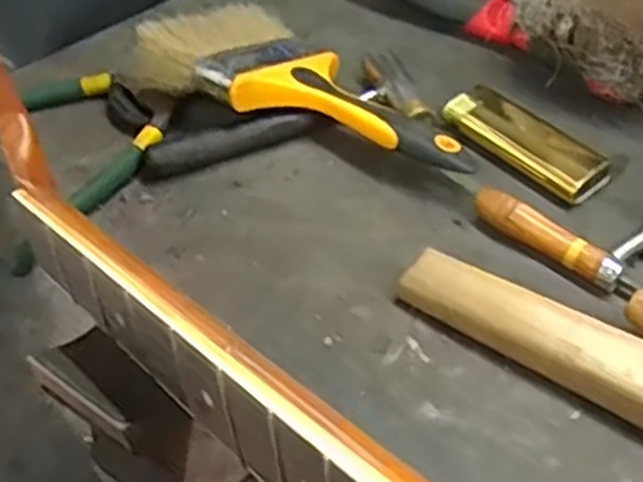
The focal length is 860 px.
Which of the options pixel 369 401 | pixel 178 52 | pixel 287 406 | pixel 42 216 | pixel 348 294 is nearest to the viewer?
pixel 287 406

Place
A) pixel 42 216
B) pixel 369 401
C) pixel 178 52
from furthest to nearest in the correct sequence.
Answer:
pixel 178 52 > pixel 369 401 > pixel 42 216

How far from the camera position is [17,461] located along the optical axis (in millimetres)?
422

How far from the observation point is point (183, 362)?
0.966 feet

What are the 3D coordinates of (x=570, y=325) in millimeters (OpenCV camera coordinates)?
(117, 40, 402)

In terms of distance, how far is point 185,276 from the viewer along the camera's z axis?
484 mm

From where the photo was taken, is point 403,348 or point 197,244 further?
point 197,244

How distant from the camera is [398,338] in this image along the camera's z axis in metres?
0.441

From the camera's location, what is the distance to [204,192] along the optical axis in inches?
20.56

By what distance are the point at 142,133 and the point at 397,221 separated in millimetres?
175

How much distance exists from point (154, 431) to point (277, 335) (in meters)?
0.132

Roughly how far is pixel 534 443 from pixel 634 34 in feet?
0.790

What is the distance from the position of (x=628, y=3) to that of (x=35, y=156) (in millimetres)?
336

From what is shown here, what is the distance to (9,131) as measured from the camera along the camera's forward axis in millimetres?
400

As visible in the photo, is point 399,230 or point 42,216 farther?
point 399,230

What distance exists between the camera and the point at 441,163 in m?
0.486

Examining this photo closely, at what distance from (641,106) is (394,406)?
25.2cm

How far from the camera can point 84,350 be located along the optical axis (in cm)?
35.6

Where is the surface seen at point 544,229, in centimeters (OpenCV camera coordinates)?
(11.9, -0.6, 45.6)

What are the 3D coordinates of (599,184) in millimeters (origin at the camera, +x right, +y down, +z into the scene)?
(162, -33, 495)

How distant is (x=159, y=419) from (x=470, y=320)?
0.551 feet

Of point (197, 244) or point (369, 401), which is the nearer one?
point (369, 401)

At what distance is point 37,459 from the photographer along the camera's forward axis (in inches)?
16.56
